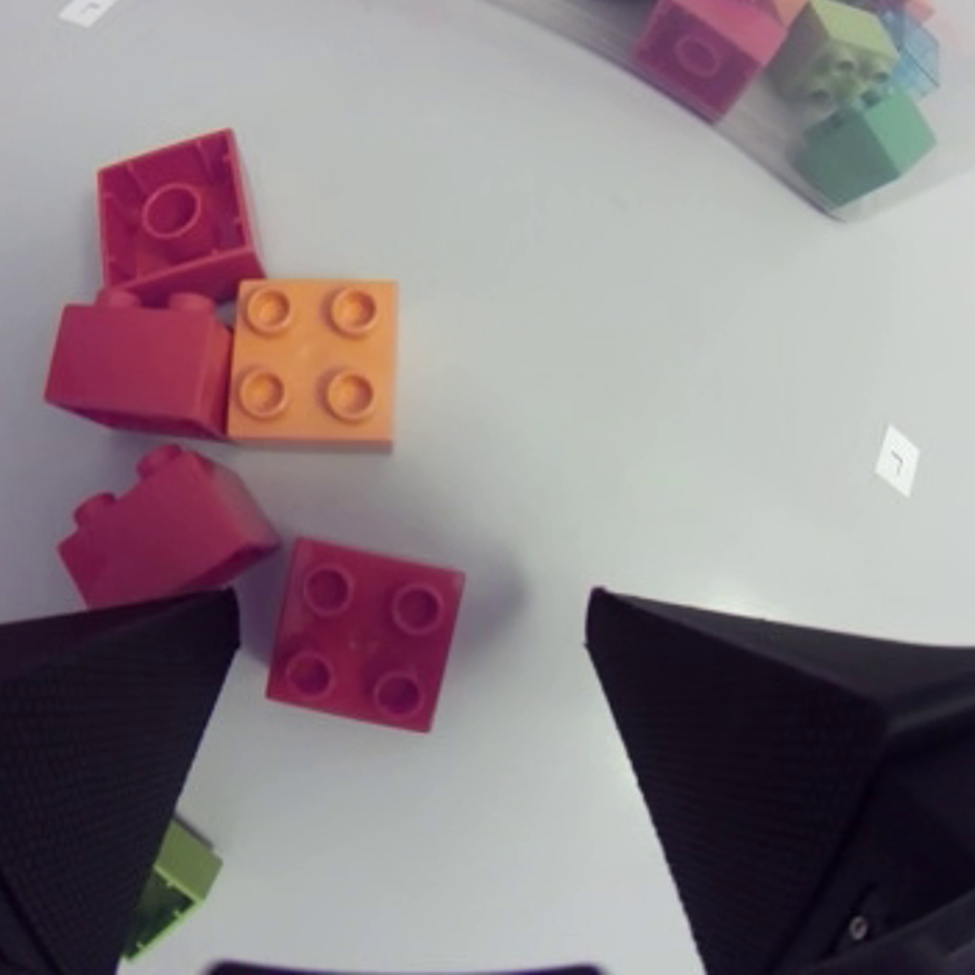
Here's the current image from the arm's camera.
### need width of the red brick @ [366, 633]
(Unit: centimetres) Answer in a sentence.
The span of the red brick @ [366, 633] from edge to edge is 3.2 centimeters.

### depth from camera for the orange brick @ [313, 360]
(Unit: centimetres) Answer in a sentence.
From the viewpoint of this photo, the orange brick @ [313, 360] is 11.6 centimeters away.

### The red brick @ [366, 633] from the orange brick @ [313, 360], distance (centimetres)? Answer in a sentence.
distance from the red brick @ [366, 633] to the orange brick @ [313, 360] is roughly 5.1 centimeters

